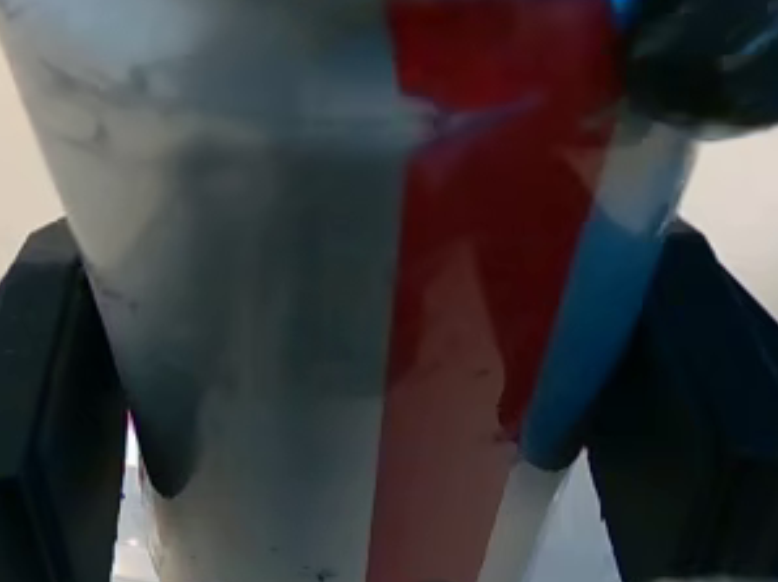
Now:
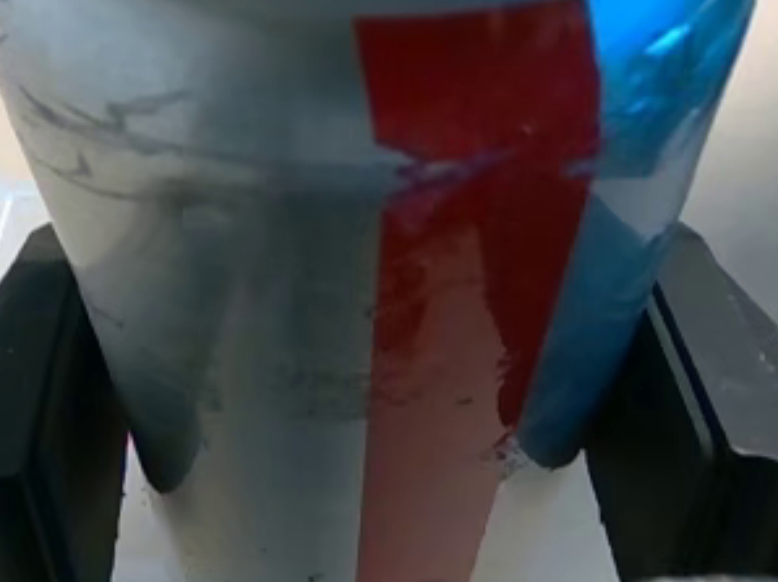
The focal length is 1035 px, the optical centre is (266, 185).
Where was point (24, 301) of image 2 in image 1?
on the gripper
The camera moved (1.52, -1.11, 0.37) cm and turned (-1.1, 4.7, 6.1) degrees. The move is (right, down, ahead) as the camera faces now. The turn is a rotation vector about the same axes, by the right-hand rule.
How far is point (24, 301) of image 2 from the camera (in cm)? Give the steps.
In image 1: it moves with the camera, so can't triangulate
Depth by eye ≈ 9.8 cm
